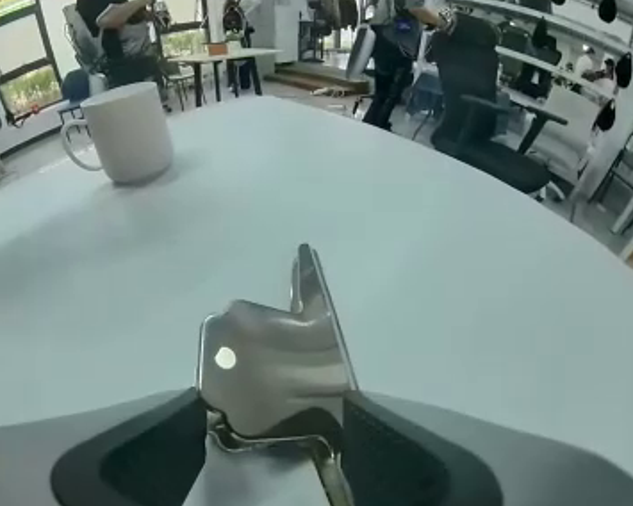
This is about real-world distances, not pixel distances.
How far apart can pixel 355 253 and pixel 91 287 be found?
192 millimetres

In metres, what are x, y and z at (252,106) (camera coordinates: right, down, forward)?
(-0.112, -0.275, 0.459)

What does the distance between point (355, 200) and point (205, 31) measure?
5.62m

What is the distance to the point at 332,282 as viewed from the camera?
0.18m

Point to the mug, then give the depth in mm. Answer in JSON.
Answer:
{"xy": [129, 132], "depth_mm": 210}

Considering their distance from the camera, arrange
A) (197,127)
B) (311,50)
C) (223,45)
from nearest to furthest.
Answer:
1. (197,127)
2. (223,45)
3. (311,50)

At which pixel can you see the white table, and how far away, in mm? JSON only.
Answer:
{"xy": [512, 257], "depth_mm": 216}

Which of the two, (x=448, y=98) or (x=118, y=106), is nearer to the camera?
(x=118, y=106)

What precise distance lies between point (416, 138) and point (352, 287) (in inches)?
105.87

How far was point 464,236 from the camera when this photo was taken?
228 millimetres

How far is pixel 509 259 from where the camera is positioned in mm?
214

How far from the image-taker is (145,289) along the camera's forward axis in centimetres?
15.5

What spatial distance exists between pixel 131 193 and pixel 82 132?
4.16 m

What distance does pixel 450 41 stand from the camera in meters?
1.12

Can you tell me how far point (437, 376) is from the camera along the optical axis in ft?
0.45

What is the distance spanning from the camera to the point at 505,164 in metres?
1.15

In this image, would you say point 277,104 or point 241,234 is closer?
point 241,234

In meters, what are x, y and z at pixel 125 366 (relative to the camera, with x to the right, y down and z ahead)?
(-0.102, 0.062, 0.117)

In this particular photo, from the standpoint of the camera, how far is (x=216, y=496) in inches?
3.25
